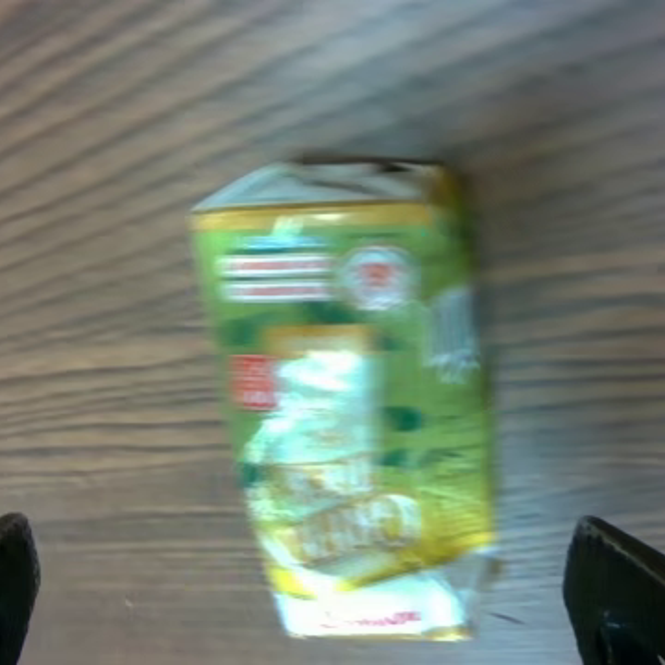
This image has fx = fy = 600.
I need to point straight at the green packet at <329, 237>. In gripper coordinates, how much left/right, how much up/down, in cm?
right: 0.7 and up: 3.4

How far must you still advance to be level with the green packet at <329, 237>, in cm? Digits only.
5.9

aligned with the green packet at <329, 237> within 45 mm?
yes

